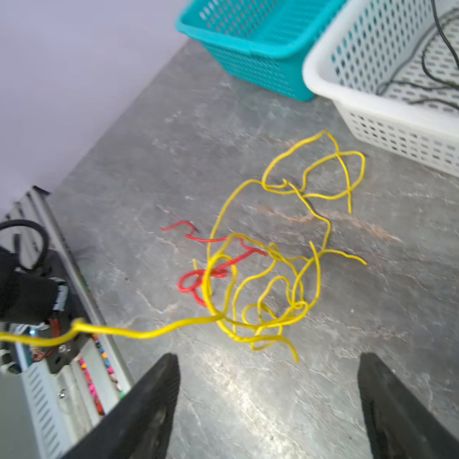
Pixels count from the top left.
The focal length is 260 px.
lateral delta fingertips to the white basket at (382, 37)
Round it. 0.14 meters right
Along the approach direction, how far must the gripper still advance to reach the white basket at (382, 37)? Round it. 0.29 meters
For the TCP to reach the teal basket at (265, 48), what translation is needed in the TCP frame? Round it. 0.00 meters right, then 0.12 meters up, then 0.27 meters forward
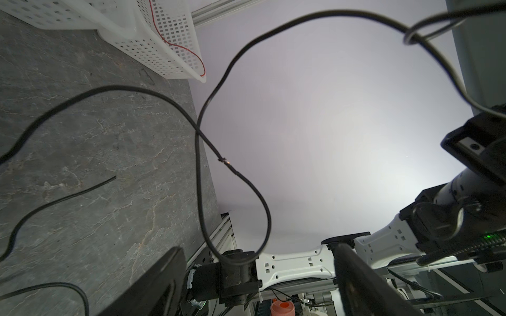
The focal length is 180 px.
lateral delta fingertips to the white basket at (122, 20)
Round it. 0.18 meters left
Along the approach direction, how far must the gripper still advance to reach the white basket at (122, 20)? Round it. 0.23 meters
